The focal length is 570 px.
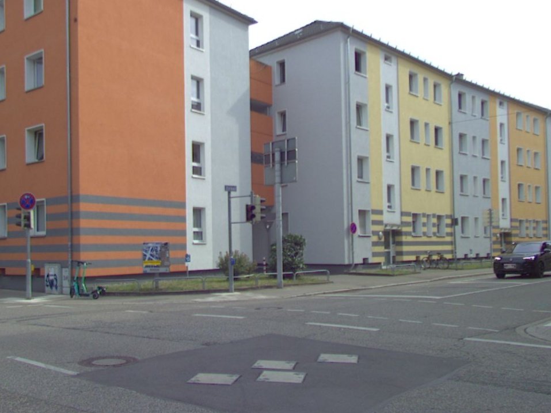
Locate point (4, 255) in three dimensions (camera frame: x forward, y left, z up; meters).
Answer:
(22.01, 10.86, -1.92)

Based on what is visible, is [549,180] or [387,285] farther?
[549,180]

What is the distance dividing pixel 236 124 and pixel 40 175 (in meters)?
9.78

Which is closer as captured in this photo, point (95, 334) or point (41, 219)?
point (95, 334)

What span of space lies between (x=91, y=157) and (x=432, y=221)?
76.9 ft

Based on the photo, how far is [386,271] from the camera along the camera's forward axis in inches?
1298

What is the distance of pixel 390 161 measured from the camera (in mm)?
33608

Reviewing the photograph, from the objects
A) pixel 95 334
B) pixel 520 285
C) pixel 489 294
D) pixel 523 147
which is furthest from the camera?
pixel 523 147

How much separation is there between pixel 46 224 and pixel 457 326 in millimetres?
14841

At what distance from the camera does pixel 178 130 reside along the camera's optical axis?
23.7 metres

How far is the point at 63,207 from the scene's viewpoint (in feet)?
65.3

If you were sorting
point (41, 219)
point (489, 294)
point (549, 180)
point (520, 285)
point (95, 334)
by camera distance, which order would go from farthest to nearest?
point (549, 180)
point (520, 285)
point (41, 219)
point (489, 294)
point (95, 334)

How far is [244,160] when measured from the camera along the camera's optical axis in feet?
90.0

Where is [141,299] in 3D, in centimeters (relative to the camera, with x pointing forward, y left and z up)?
(1854, 442, -299)

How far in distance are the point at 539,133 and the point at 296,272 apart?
1398 inches

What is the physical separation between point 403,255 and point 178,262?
15245 millimetres

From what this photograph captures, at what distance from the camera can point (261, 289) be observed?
826 inches

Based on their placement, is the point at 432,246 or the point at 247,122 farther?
the point at 432,246

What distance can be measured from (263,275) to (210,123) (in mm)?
7779

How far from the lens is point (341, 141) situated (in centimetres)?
2952

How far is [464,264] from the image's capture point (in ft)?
132

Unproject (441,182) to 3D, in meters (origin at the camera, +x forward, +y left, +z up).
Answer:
(38.39, -10.53, 1.44)

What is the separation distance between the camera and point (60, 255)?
65.2ft
